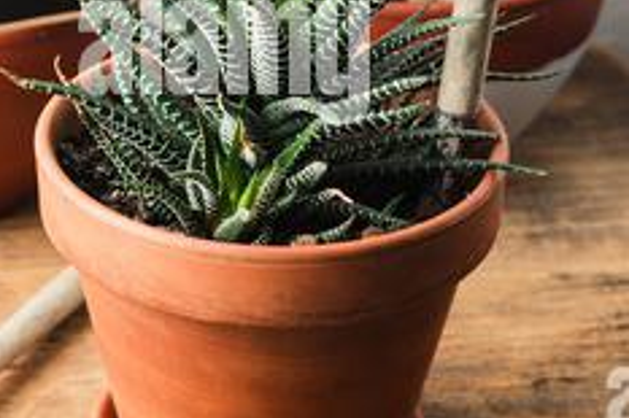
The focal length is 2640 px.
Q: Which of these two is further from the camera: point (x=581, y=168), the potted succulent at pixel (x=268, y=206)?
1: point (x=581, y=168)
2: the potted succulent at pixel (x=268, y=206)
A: 1
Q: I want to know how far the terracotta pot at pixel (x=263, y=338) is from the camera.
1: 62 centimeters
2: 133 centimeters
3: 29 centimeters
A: 1
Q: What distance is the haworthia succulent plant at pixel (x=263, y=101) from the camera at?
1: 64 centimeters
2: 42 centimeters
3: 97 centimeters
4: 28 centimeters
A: 1
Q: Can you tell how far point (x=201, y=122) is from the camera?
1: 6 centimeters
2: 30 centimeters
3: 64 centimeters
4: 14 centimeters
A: 3
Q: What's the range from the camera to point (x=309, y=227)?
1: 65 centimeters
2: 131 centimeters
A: 1
